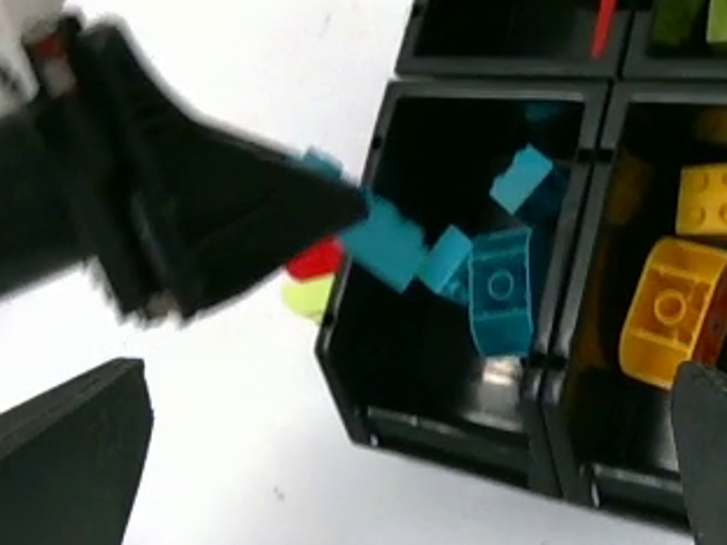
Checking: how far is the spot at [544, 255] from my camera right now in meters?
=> about 0.435 meters
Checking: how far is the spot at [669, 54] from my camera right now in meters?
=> about 0.393 meters
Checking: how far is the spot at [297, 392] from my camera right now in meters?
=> about 0.537 meters
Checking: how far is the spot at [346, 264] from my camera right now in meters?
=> about 0.438 meters
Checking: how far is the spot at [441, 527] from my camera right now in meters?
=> about 0.461 meters
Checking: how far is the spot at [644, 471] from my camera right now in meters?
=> about 0.373 meters
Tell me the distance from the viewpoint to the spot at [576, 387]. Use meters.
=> about 0.369 meters
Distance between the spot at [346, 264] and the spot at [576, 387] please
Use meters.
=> about 0.128 meters
